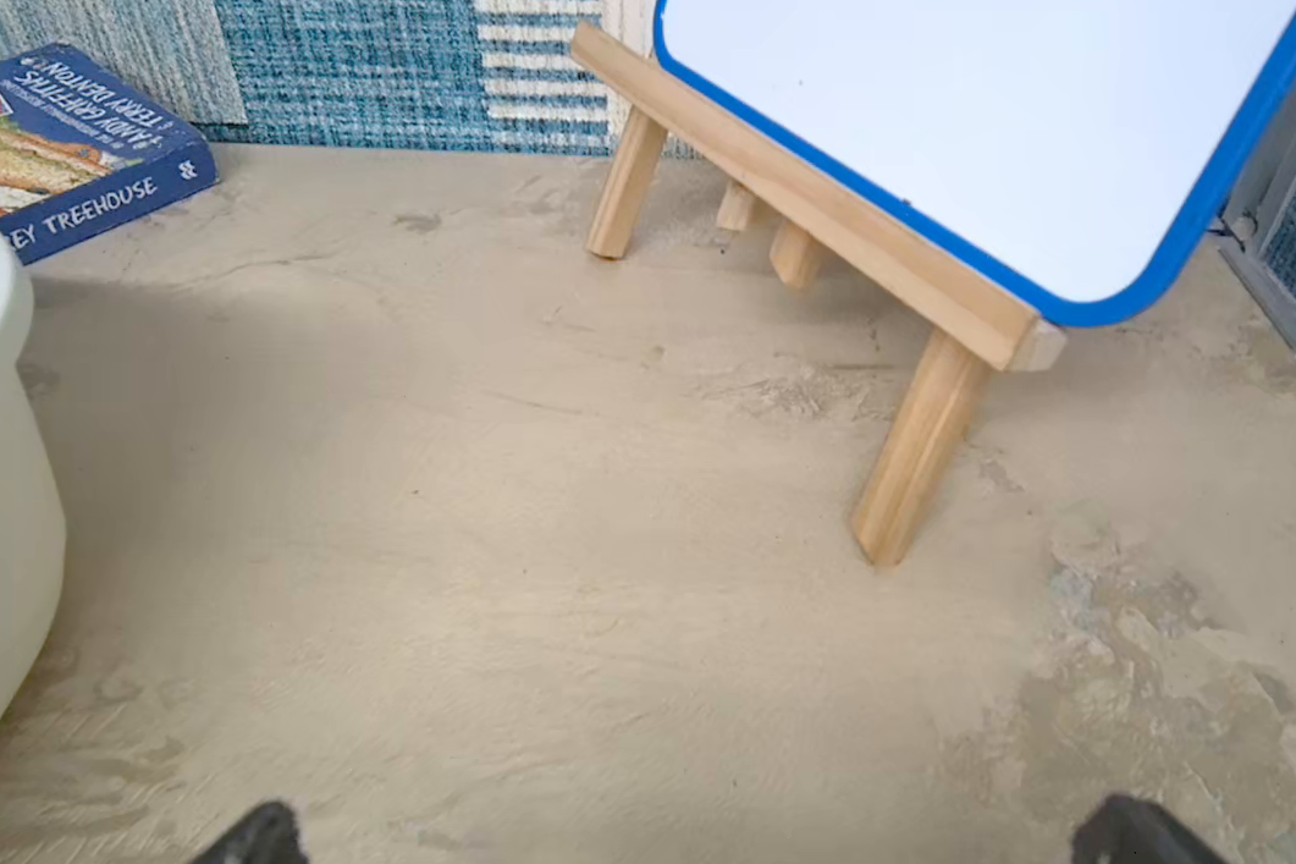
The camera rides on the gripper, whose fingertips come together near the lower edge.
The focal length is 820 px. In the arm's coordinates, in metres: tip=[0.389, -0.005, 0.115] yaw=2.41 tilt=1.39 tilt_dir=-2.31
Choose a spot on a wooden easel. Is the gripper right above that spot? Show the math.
Wooden easel: at (991, 334)
Where the gripper would land: below the image
Gap right in the image: about 0.065 m
Gap up in the image: about 0.113 m
Image right, in the arm's axes = (cos(yaw), sin(yaw)) = (cos(2.41), sin(2.41)) = (-0.744, 0.668)
Image up, in the arm's axes = (-sin(yaw), cos(yaw)) = (-0.668, -0.744)
Move = gap right * image right + gap up * image up = 0.065 * (-0.744, 0.668) + 0.113 * (-0.668, -0.744) = (-0.124, -0.041) m
Target = tip + move = (0.389, -0.005) + (-0.124, -0.041) = (0.265, -0.046) m
Distance to move = sqrt((-0.124)^2 + (-0.041)^2) = 0.131 m
Lined up (within 0.02 m)? 0.131 >= 0.02, so no
